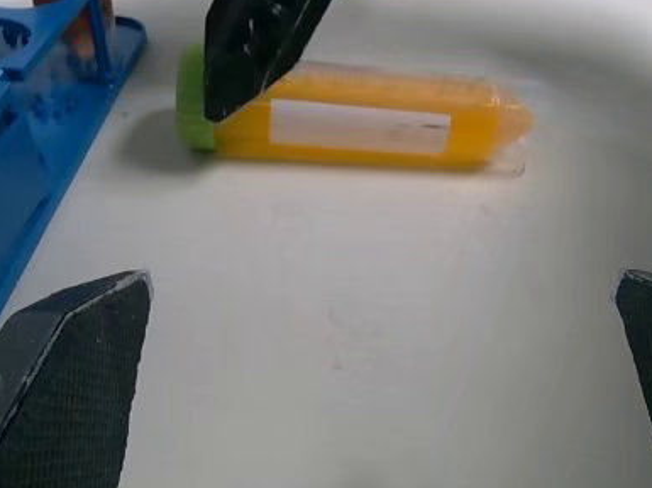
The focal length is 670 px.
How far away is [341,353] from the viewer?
16.5cm

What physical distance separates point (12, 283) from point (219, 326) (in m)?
0.057

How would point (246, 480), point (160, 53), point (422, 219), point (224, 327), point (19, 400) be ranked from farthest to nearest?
point (160, 53) → point (422, 219) → point (224, 327) → point (246, 480) → point (19, 400)

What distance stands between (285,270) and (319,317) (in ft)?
0.063

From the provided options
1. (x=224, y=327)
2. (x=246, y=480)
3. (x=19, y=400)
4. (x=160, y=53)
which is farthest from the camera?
(x=160, y=53)

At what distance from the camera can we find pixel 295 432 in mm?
148

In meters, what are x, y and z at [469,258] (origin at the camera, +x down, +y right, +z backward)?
(0.004, 0.041, -0.193)

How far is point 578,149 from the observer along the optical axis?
23.7 centimetres

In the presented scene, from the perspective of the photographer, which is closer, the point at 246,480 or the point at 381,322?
the point at 246,480

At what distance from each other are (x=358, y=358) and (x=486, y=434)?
1.37 inches

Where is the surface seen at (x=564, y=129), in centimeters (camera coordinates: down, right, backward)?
(-4.2, 8.7, -24.5)

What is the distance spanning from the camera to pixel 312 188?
0.212m

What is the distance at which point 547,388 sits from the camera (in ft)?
0.524

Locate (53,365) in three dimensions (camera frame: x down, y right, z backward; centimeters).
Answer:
(1.2, -2.8, -6.9)

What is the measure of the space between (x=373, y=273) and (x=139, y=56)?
14.9 cm

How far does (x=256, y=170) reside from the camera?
0.217 meters

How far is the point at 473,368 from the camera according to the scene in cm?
16.3

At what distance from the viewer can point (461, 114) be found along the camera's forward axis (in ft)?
0.713

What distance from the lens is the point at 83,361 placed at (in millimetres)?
76

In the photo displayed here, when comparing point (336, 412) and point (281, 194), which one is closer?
point (336, 412)

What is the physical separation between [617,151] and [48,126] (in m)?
0.195

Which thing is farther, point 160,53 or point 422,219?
point 160,53
